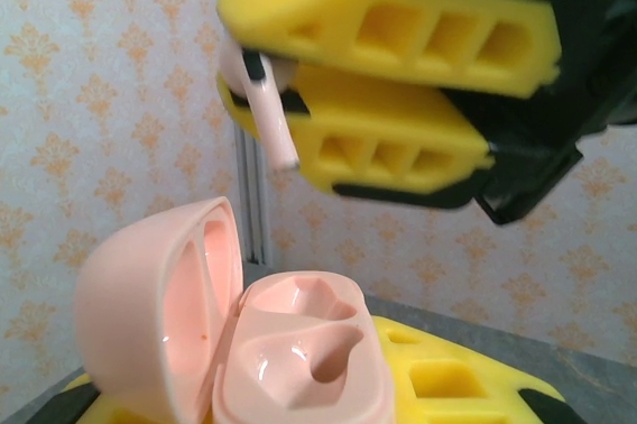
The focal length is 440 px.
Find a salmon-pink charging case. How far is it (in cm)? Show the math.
Pixel: (284, 361)
Opposite edges: (75, 320), (370, 320)
Size in pixels = 370 - 75 = 295 px
Actual size ~ 4.1 cm
Depth = focal length * actual size / size in pixels = 440 * 4.1 / 295 = 6.1 cm
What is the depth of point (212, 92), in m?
0.748
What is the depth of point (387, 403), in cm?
5.2
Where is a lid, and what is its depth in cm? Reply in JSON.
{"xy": [159, 286], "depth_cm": 5.0}
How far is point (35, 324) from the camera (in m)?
0.529
